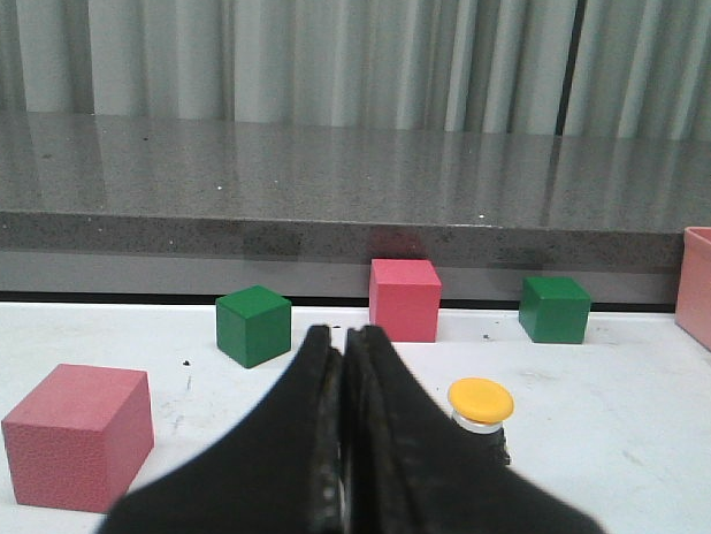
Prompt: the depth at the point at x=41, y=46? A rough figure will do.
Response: 105 centimetres

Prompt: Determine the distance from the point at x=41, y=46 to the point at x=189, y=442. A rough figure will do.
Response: 97 centimetres

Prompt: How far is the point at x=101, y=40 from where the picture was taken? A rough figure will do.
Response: 105 centimetres

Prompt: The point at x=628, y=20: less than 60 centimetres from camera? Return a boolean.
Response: false

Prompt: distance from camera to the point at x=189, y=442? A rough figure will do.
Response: 39 centimetres

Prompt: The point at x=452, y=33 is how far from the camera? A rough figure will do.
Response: 110 centimetres

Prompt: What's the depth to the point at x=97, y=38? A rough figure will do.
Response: 105 centimetres

